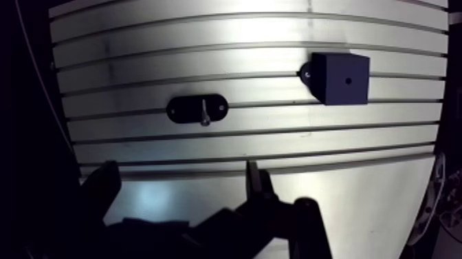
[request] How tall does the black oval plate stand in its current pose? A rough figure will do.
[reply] around 2 cm
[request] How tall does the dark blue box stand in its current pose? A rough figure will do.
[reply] around 7 cm
